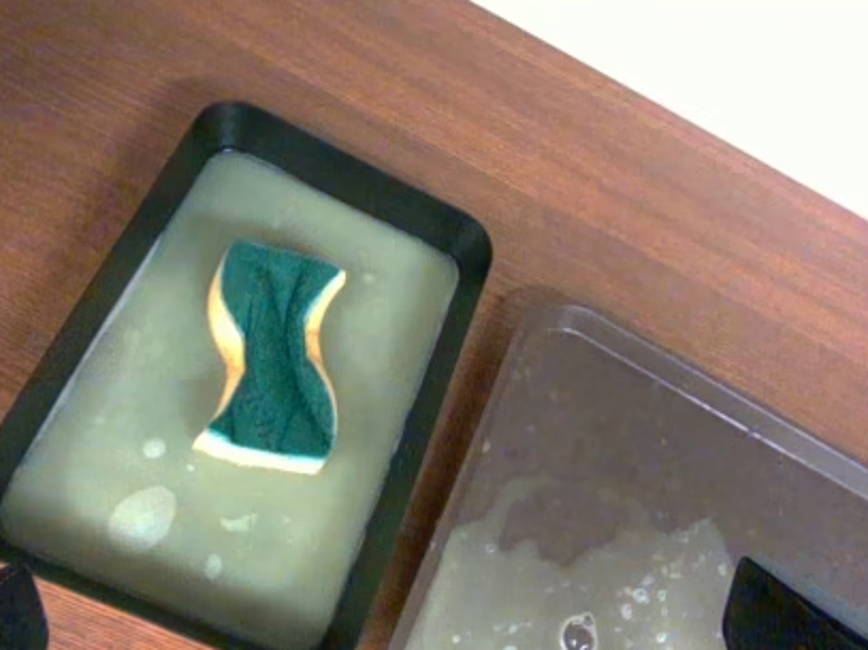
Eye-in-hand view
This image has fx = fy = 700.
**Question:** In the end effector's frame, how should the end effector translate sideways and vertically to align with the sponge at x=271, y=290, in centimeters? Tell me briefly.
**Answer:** Go 6.2 cm to the left and 5.9 cm down.

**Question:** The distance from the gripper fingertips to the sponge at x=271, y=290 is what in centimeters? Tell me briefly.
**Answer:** It's 28.9 cm.

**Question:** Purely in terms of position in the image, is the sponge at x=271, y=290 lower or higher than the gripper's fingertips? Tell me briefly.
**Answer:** In the image, the sponge at x=271, y=290 appears higher than the gripper's fingertips.

